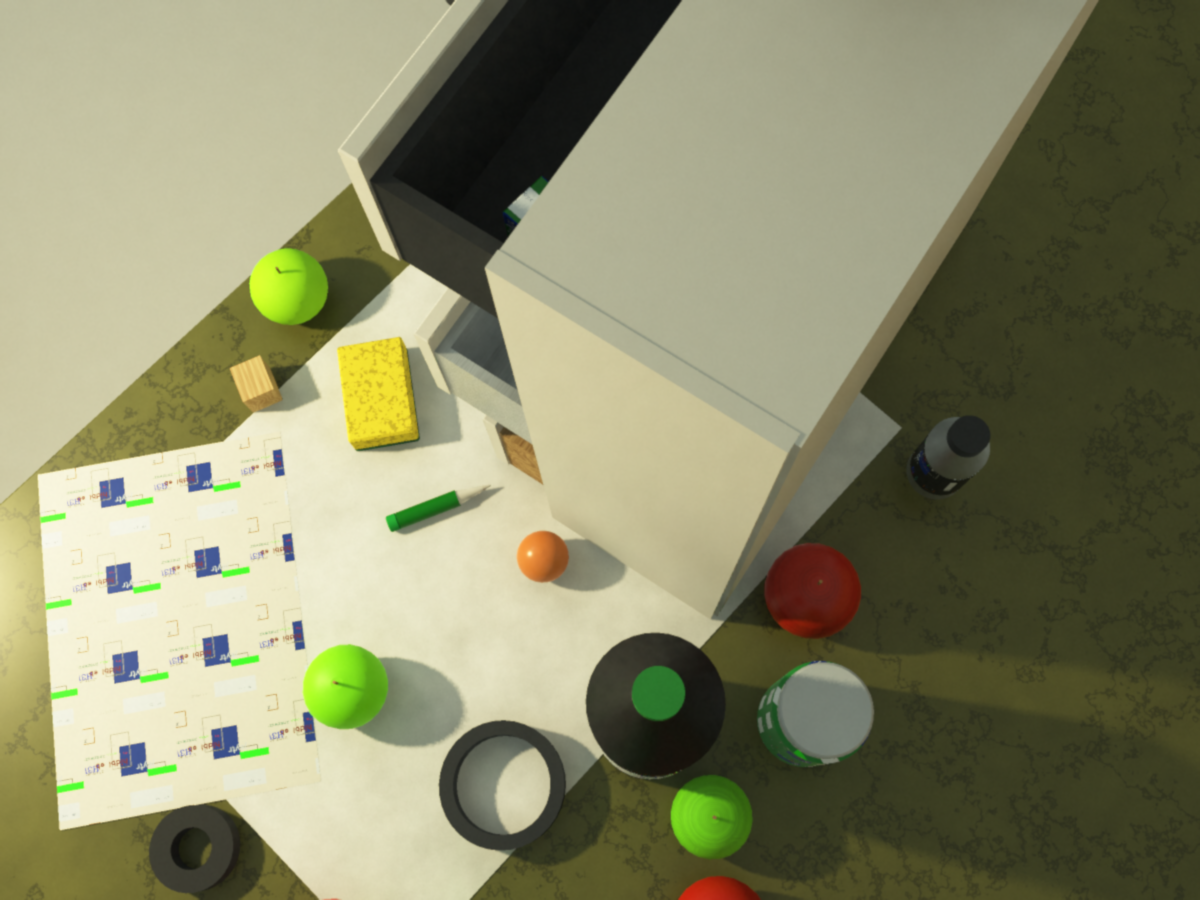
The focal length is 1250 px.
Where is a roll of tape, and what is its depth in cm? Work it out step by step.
Location: (455, 765)
Opposite edges: (456, 831), (547, 740)
Span in pixels = sqrt((547 - 456)**2 + (831 - 740)**2) = 129 px
Real span ~ 9.8 cm
Depth = focal length * real span / span in pixels = 1250 * 9.8 / 129 = 95.0 cm
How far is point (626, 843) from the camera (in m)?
0.987
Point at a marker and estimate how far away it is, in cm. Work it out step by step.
Location: (431, 507)
Opposite edges: (387, 524), (490, 485)
Span in pixels = sqrt((490 - 387)**2 + (524 - 485)**2) = 110 px
Real span ~ 9.1 cm
Depth = focal length * real span / span in pixels = 1250 * 9.1 / 110 = 103.4 cm
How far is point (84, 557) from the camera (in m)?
1.056
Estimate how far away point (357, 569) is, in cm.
104.9
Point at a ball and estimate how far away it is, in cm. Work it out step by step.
Location: (542, 556)
Opposite edges: (531, 533), (554, 579)
Span in pixels = sqrt((554 - 531)**2 + (579 - 533)**2) = 51 px
Real span ~ 4.1 cm
Depth = focal length * real span / span in pixels = 1250 * 4.1 / 51 = 100.5 cm
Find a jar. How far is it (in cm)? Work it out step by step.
Location: (815, 715)
Opposite edges: (807, 663), (822, 763)
Span in pixels = sqrt((822 - 807)**2 + (763 - 663)**2) = 101 px
Real span ~ 6.9 cm
Depth = focal length * real span / span in pixels = 1250 * 6.9 / 101 = 85.4 cm
